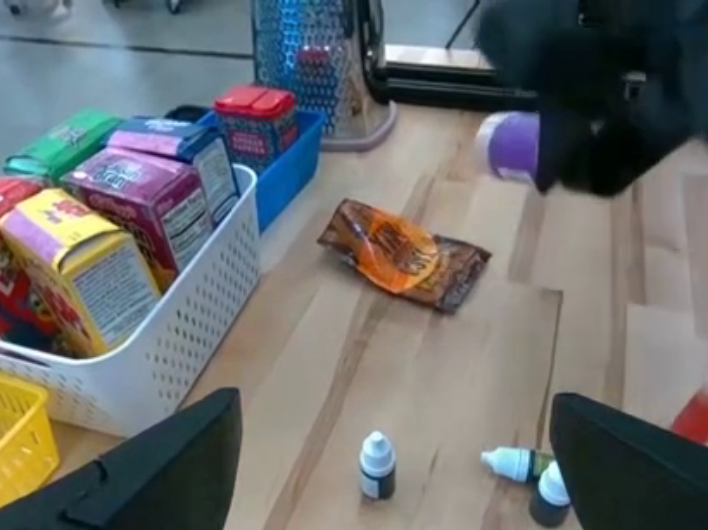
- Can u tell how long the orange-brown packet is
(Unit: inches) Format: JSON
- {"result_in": 4.7}
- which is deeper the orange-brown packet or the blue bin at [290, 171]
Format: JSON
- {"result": "blue bin"}
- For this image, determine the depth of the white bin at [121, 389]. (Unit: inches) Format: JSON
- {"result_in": 11.8}
